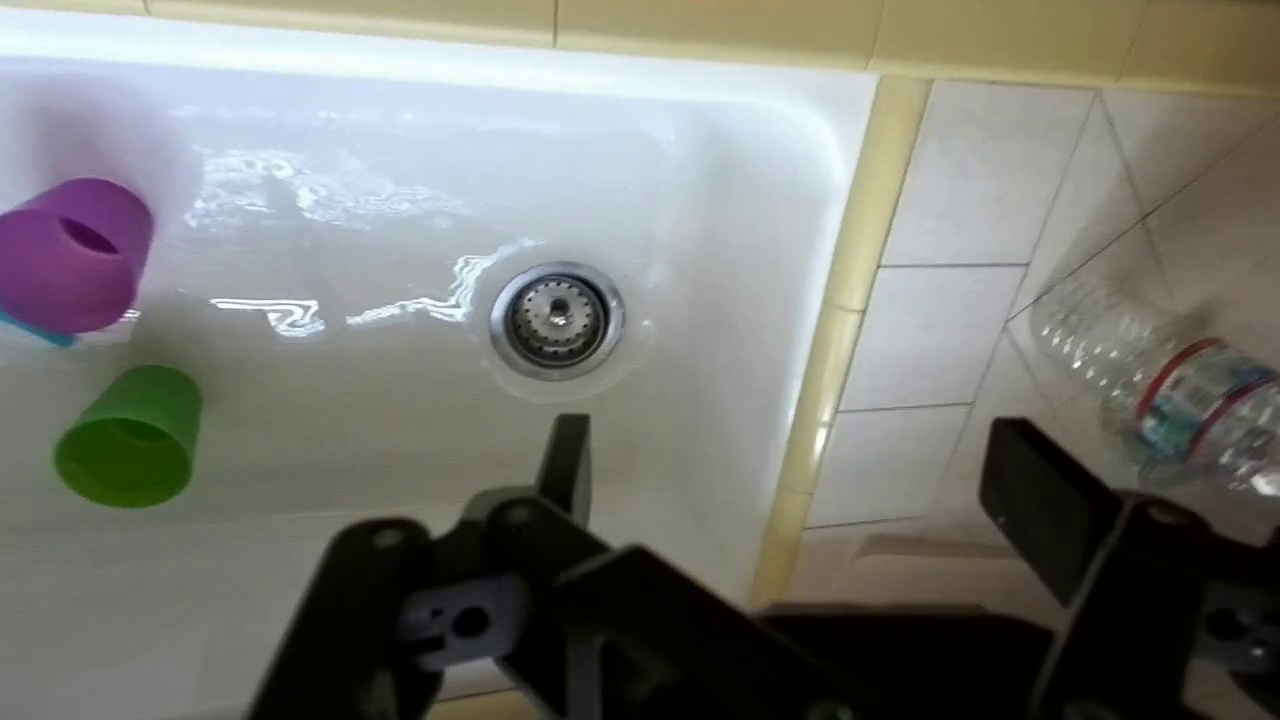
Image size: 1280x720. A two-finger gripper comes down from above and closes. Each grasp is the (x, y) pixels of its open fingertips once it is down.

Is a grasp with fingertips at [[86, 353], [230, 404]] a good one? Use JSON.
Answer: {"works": false, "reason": "slips"}

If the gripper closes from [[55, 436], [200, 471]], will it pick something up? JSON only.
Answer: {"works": true}

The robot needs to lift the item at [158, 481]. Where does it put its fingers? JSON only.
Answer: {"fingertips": [[59, 416], [208, 458]]}

